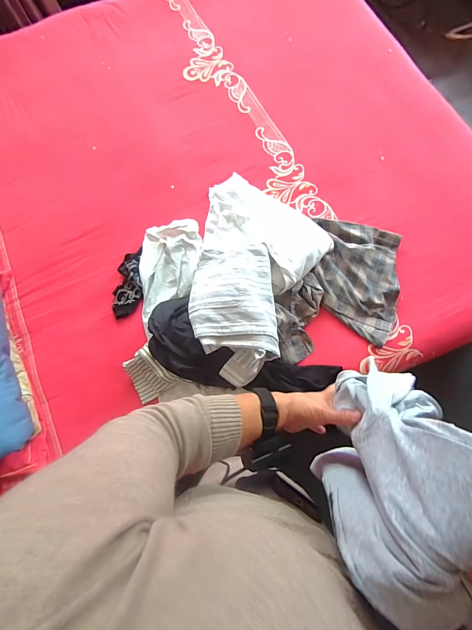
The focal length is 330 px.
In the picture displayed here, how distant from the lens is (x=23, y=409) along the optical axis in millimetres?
759

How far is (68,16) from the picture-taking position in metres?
1.282

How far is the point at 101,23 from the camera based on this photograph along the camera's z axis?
4.162 feet

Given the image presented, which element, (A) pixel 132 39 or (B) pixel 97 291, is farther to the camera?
(A) pixel 132 39

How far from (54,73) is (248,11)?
0.767 meters

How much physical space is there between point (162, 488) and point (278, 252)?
68.5 centimetres

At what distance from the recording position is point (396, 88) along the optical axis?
1080mm

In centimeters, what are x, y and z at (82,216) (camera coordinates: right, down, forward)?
(-48.7, -31.2, 104.9)

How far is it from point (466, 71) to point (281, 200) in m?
1.617

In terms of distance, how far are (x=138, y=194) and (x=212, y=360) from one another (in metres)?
0.618

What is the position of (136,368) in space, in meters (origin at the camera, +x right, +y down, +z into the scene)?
(-0.263, 0.141, 0.870)

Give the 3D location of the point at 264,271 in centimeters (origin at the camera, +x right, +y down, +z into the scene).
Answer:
(7.1, -11.1, 83.9)

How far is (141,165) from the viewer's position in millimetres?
1105

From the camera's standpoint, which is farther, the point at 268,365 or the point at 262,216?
the point at 262,216

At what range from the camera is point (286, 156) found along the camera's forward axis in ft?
3.501

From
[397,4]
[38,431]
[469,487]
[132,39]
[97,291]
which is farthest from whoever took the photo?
[397,4]

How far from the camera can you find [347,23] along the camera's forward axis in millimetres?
1204

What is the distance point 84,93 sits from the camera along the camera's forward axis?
1178 millimetres

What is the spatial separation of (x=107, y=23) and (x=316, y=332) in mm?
1421

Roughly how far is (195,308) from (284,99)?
33.81 inches

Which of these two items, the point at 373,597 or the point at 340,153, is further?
the point at 340,153

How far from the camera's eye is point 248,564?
228mm

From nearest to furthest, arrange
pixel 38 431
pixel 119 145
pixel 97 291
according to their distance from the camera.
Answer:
1. pixel 38 431
2. pixel 97 291
3. pixel 119 145
